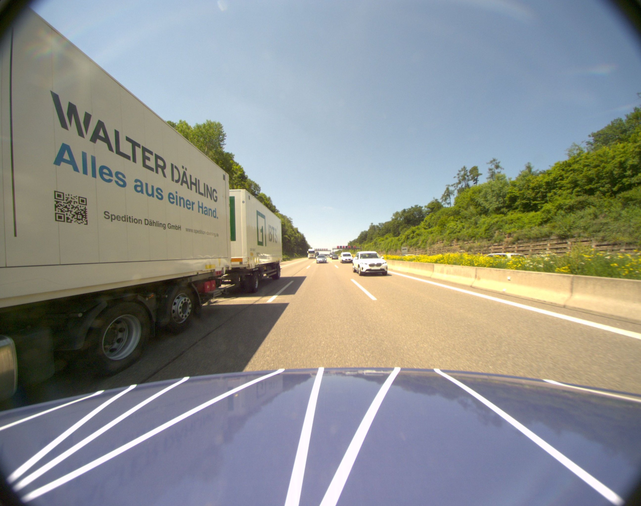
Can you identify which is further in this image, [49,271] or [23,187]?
[49,271]

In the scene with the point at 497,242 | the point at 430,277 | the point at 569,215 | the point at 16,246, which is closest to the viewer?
the point at 16,246

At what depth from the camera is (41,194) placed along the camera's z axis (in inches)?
88.6

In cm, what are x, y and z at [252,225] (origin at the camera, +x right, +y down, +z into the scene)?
(-279, -119, 907)

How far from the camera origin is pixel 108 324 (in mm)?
2935

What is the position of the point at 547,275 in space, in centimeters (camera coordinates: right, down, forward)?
(671, 59, 670)

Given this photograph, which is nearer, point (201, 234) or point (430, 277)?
point (201, 234)

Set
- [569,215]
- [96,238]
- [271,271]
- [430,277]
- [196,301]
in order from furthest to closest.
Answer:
[569,215] → [271,271] → [430,277] → [196,301] → [96,238]

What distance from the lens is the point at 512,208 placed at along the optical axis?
42470 millimetres

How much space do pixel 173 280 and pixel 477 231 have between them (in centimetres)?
5153

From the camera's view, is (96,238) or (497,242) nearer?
(96,238)

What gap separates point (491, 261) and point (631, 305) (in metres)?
5.10

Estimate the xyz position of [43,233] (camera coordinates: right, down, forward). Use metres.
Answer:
(-2.78, -0.22, 2.25)

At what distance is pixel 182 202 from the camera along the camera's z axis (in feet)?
14.9

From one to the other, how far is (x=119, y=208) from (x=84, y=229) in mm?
597

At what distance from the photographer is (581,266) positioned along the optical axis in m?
5.90

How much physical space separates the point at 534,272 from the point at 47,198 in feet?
35.0

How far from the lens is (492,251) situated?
38.7 meters

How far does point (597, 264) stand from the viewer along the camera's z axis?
5.73 meters

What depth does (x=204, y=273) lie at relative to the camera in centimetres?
527

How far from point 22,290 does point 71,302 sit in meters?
0.45

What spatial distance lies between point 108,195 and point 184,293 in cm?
236

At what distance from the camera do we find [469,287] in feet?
30.3
